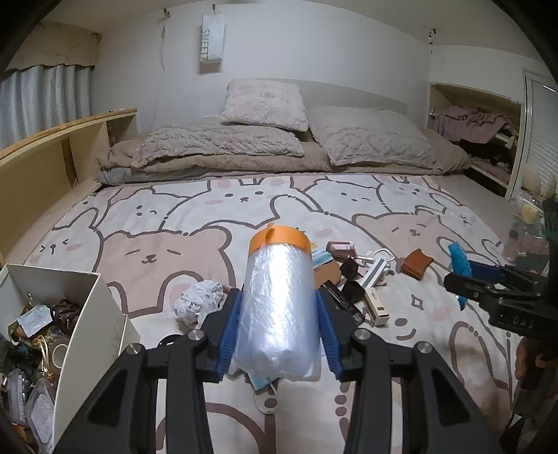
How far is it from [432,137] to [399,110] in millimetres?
299

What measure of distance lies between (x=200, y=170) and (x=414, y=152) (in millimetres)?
994

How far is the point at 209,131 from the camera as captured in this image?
2.408 ft

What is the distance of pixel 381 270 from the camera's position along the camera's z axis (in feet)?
1.02

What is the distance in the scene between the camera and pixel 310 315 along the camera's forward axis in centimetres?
9.8

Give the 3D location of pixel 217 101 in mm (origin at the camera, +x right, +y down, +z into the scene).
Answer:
(-321, -749, 956)

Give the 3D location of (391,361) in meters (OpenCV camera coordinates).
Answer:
(0.044, 0.046, 0.063)

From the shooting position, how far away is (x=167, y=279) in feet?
1.10

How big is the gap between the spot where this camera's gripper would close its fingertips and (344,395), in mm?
165

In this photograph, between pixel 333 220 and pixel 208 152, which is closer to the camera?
pixel 333 220

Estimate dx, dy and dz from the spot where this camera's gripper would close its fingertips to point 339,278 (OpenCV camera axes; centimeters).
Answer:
(10.1, 2.8, 20.3)

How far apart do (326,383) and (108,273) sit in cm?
41.0

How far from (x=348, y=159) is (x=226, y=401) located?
879 millimetres

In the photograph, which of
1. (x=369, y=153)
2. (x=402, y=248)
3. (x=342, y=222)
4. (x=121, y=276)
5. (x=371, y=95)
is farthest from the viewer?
(x=371, y=95)

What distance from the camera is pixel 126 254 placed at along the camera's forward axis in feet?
1.22

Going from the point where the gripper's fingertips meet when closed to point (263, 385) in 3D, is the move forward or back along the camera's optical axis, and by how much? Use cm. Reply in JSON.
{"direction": "forward", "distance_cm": 6.0}

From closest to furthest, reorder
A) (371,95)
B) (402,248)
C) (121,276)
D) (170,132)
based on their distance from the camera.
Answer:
(121,276)
(402,248)
(170,132)
(371,95)

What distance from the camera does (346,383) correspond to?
19.4cm

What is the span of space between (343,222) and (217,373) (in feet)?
1.54

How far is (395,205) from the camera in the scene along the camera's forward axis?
1.904 ft

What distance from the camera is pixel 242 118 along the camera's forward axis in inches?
31.27

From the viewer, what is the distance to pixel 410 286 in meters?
0.32

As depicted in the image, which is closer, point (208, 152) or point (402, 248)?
point (402, 248)

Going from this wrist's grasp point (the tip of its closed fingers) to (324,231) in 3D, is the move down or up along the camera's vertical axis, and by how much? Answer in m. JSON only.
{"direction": "up", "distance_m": 0.052}

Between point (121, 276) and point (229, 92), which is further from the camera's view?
point (229, 92)

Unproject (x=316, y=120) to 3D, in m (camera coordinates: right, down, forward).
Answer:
(0.197, -0.581, 0.922)

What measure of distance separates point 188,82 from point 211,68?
0.472 feet
